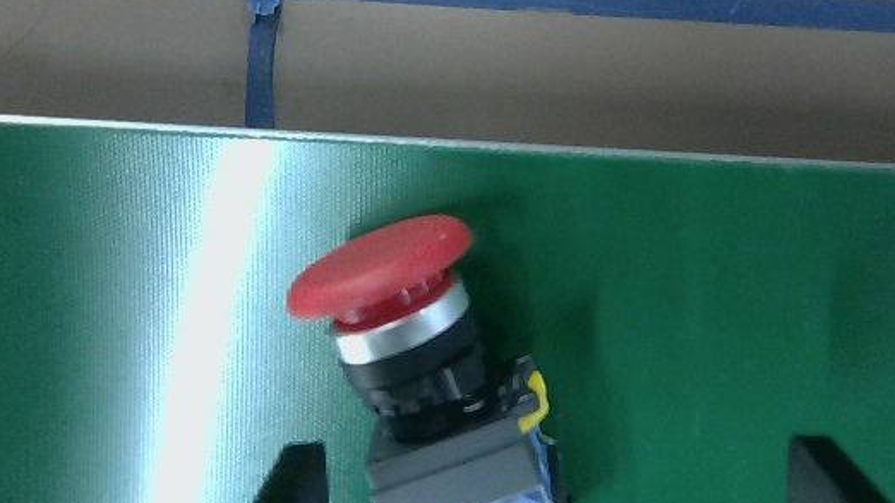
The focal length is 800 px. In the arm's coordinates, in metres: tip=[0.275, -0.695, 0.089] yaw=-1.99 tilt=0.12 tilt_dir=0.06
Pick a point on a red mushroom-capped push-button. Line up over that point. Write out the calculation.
Red mushroom-capped push-button: at (390, 273)
Going straight down, the gripper lands at: (552, 451)
Gap right in the image: about -0.031 m
Gap up in the image: about 0.039 m
Image right, in the arm's axes = (cos(yaw), sin(yaw)) = (cos(-1.99), sin(-1.99)) = (-0.407, -0.913)
Image up, in the arm's axes = (-sin(yaw), cos(yaw)) = (0.913, -0.407)
Move = gap right * image right + gap up * image up = -0.031 * (-0.407, -0.913) + 0.039 * (0.913, -0.407) = (0.048, 0.012) m
Target = tip + move = (0.275, -0.695) + (0.048, 0.012) = (0.323, -0.683) m
Length of the move = sqrt(0.048^2 + 0.012^2) = 0.049 m
Lined up before moving (within 0.02 m)? 0.049 >= 0.02, so no
